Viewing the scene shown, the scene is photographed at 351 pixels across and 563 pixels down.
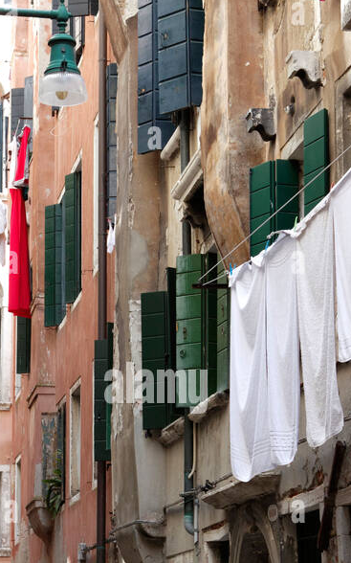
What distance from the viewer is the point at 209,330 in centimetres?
1283

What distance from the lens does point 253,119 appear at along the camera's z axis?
1138 cm

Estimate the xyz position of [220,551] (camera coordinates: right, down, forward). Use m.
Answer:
(0.39, 2.31, 12.74)

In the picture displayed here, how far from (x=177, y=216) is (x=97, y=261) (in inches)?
146

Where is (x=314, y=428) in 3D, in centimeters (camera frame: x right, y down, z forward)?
(78, 82, 837)

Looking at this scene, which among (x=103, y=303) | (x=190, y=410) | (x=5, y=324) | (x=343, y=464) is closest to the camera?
(x=343, y=464)

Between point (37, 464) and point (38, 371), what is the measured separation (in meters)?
1.95

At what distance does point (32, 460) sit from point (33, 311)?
8.52 feet

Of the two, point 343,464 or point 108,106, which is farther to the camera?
point 108,106

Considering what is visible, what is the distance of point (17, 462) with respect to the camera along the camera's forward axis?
28602 millimetres

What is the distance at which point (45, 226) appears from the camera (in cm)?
2201

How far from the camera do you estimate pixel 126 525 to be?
14980 mm

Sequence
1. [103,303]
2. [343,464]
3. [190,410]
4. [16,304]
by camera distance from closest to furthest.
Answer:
1. [343,464]
2. [190,410]
3. [103,303]
4. [16,304]

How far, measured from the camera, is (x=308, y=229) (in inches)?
344

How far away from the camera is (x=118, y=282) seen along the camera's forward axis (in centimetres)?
1606

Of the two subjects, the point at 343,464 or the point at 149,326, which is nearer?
the point at 343,464

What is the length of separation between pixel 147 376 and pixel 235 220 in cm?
316

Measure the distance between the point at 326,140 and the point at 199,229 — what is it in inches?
162

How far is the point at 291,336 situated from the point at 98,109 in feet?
34.1

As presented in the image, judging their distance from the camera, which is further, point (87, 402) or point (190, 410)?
point (87, 402)

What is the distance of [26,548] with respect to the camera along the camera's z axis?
25959 mm

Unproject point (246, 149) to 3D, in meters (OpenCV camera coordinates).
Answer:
(0.54, -1.00, 11.67)

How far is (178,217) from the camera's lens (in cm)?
1473
